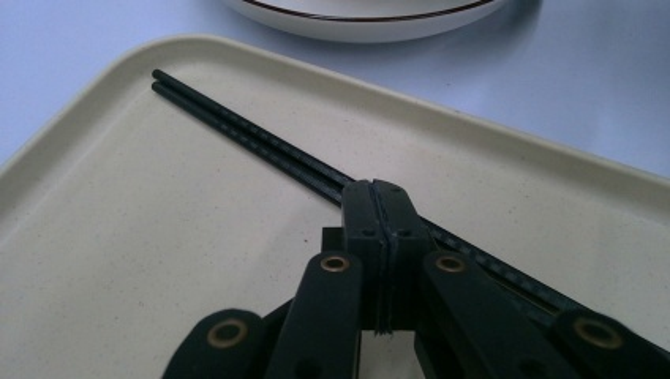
Checking: how far is point column 487, row 49 from my camera right now? Answer: Point column 487, row 49 sits about 14.9 centimetres away.
Work out how far the beige tray seen at column 119, row 237 is from the camera's viewpoint. Answer: About 11.1 centimetres from the camera.
Depth comparison between point column 343, row 340 and the plate seen at column 364, row 21: which is farther? Answer: I think the plate seen at column 364, row 21.
What's the camera's distance to point column 397, row 27? Answer: Its depth is about 12.0 centimetres.
How much distance separates the camera from point column 185, row 242? Answer: 11.0 centimetres from the camera.
